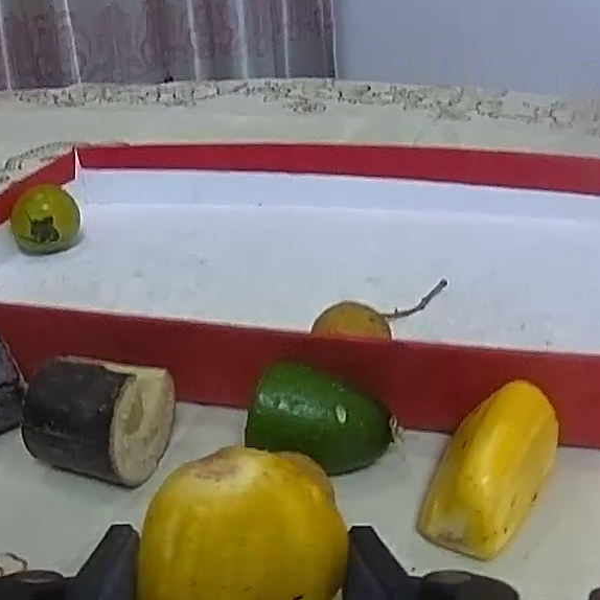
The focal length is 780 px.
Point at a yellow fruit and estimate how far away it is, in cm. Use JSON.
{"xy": [237, 551], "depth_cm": 12.0}
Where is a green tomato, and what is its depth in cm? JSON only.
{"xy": [45, 220], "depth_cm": 36.3}
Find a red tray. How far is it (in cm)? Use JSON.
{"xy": [453, 378], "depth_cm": 21.6}
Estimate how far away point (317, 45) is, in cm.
141.3
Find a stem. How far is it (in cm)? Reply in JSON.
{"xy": [419, 305], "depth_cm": 30.3}
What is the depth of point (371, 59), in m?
1.373
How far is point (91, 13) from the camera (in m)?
1.104
